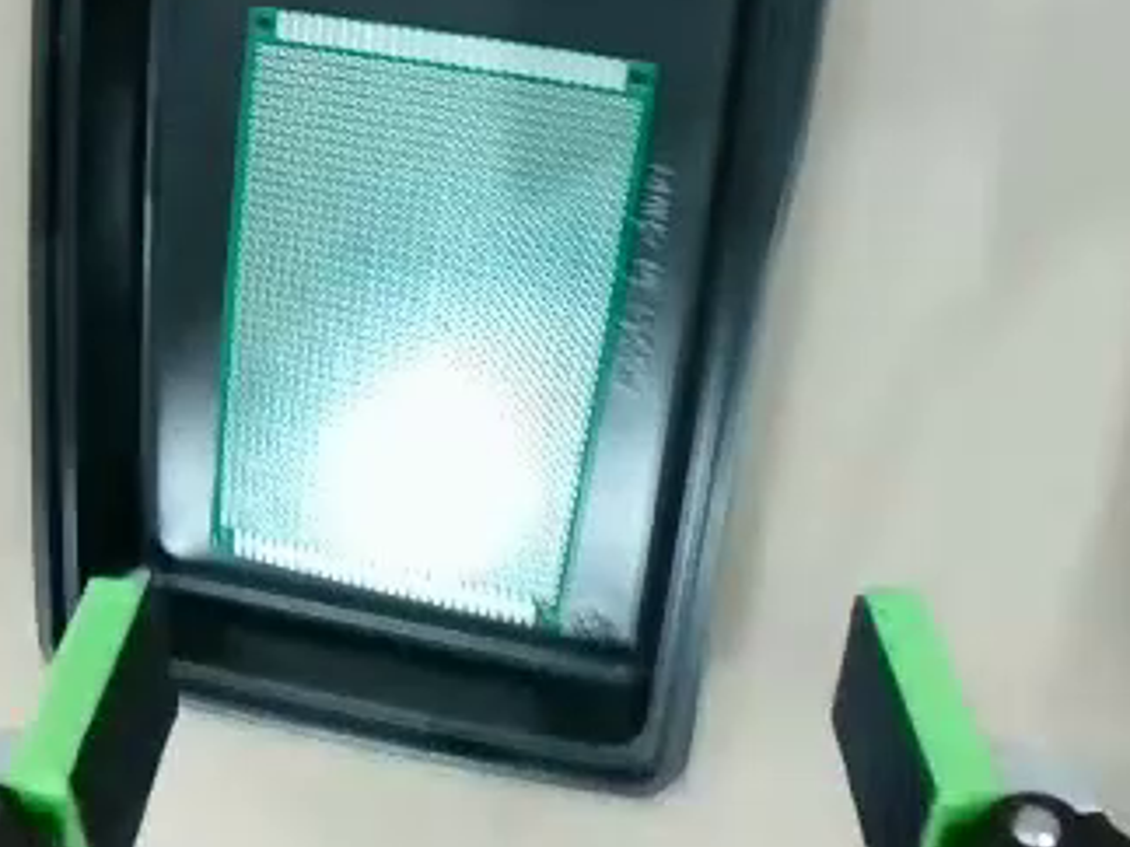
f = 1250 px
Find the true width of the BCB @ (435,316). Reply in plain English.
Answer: Best guess: 8.1 centimetres.
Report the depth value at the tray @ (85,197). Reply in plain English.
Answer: 23.4 centimetres, roughly.
